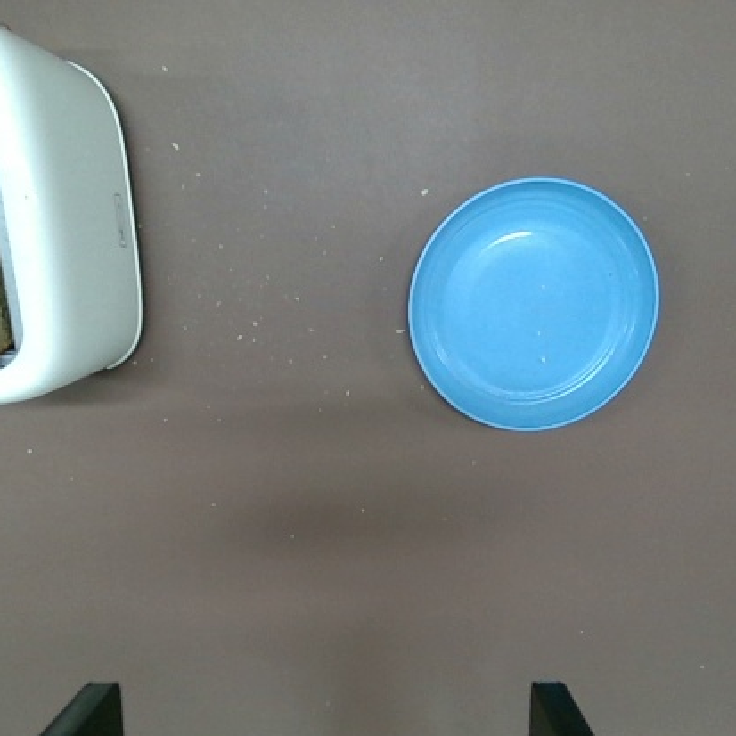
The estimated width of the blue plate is 19.7 centimeters.
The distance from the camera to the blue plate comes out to 56.0 centimeters.
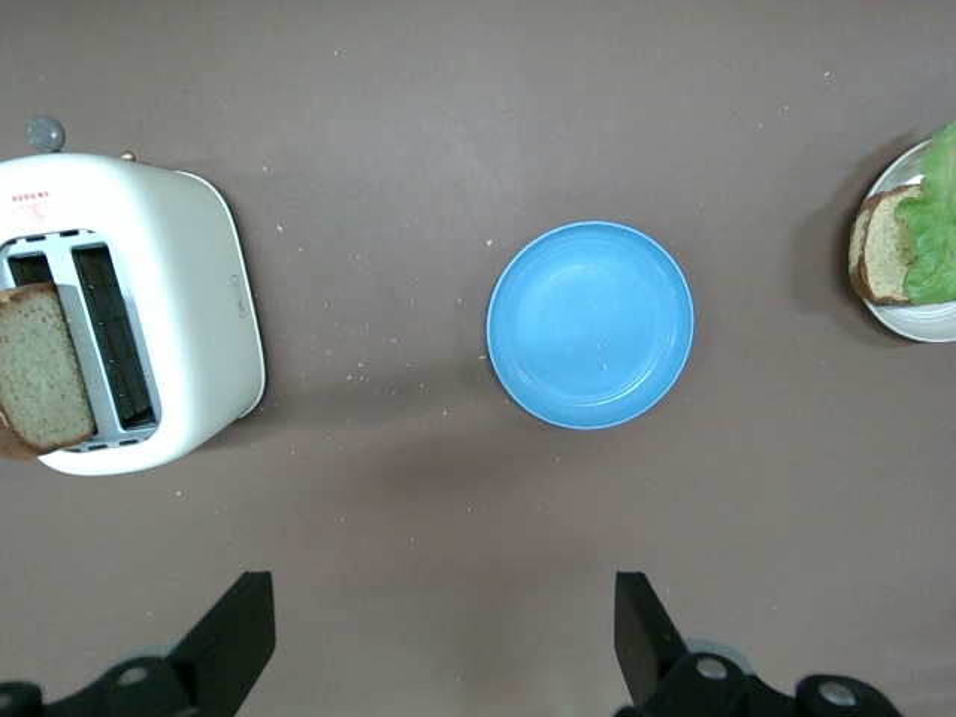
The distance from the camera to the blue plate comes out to 56.2 centimeters.
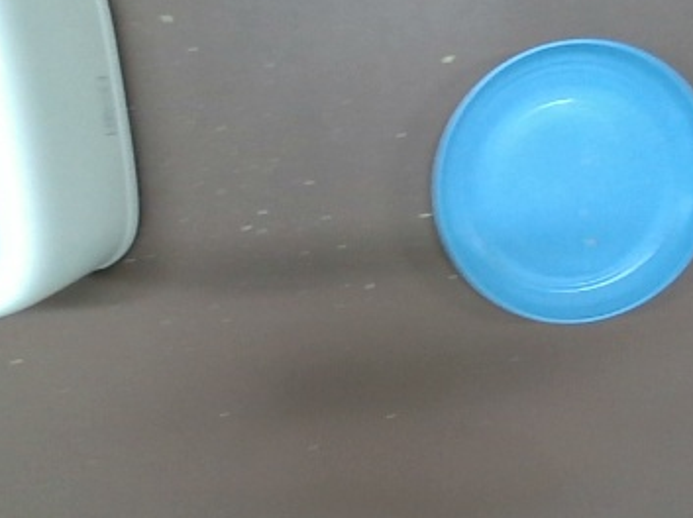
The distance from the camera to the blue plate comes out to 54.4 centimeters.
